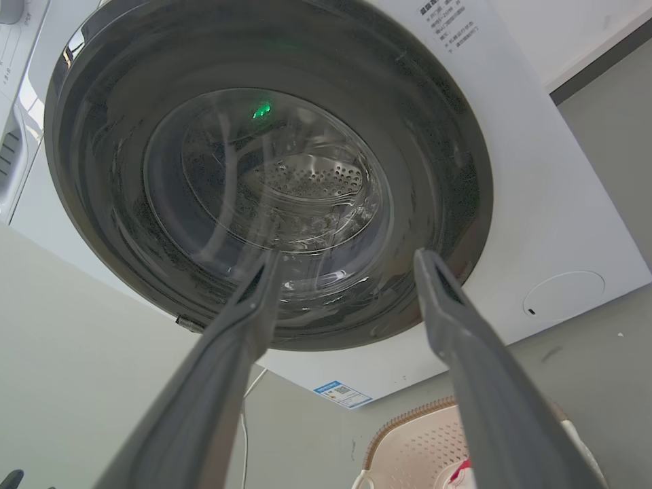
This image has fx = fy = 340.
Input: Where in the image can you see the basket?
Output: <417, 444>
